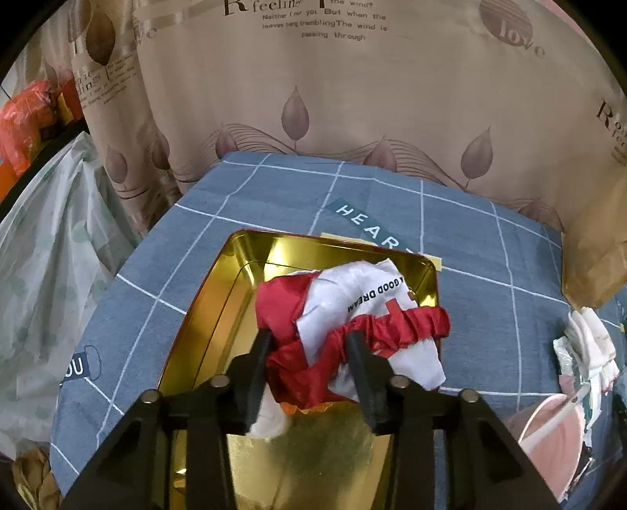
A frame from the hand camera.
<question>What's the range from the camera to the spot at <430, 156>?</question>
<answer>It's 29.5 cm away.</answer>
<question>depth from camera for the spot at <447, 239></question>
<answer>Looks like 24.9 cm.</answer>
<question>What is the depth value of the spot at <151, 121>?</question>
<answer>It's 36.8 cm away.</answer>
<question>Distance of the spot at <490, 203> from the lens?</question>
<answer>The spot at <490, 203> sits about 28.9 cm away.</answer>
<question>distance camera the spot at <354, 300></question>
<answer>Roughly 12.8 cm from the viewpoint.</answer>
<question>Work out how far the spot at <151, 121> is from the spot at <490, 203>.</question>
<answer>About 67.4 cm apart.</answer>
